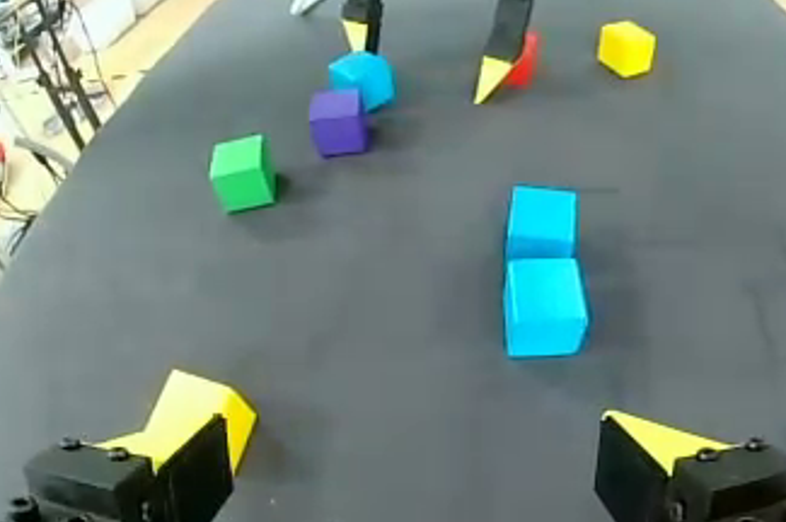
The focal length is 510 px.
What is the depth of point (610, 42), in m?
0.35
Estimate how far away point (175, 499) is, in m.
0.08
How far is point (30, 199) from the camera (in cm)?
153.5
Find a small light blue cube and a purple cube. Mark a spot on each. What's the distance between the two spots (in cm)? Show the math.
Small light blue cube: pixel (542, 288), depth ≈ 19.9 cm
Purple cube: pixel (337, 124), depth ≈ 29.0 cm
Difference in the image plane ≈ 13.2 cm
Depth difference = 29.0 - 19.9 = 9.1 cm
Distance = √(difference in the image plane² + depth difference²) = √(13.2² + 9.1²) = 16.0 cm
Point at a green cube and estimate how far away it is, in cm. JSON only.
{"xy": [240, 163], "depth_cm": 26.5}
